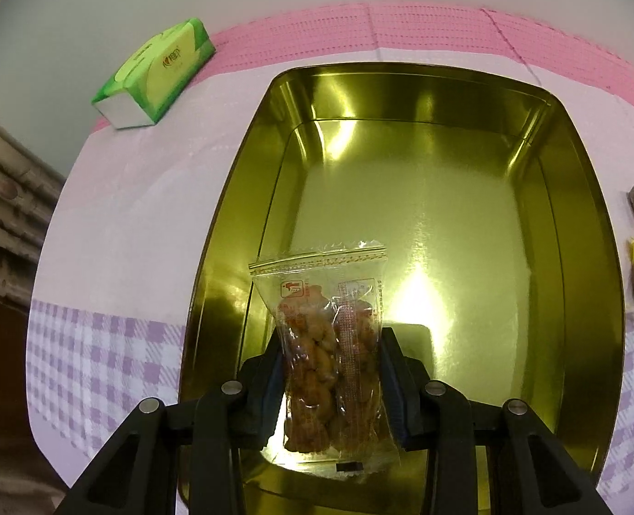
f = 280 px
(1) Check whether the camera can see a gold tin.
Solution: Yes.
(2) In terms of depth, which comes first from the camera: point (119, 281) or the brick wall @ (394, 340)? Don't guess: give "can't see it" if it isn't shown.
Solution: can't see it
